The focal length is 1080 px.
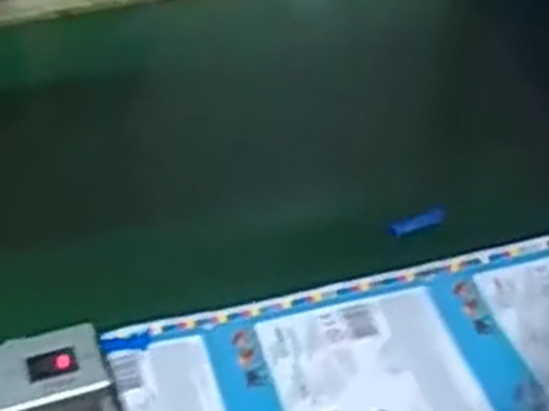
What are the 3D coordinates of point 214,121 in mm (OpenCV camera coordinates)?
(-57, -80, 1019)

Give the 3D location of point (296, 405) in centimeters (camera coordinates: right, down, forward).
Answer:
(1.2, 11.2, 60.5)

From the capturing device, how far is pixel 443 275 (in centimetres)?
67.8

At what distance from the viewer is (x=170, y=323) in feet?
2.129

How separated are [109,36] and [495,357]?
49.9cm

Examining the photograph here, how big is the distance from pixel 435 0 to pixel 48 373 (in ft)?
2.232

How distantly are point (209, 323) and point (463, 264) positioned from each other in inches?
6.52

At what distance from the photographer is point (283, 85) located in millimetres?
1026

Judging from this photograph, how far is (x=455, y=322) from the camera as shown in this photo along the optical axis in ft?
2.128

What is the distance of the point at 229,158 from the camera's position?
102.9 cm

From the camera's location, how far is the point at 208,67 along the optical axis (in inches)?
39.51

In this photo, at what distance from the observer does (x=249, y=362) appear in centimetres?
62.8

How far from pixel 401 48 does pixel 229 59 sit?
165mm

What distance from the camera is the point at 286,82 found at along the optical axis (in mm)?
1027

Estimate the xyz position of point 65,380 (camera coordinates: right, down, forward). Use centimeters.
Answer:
(-8.3, 7.0, 42.9)

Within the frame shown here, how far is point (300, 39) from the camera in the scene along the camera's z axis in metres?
1.020
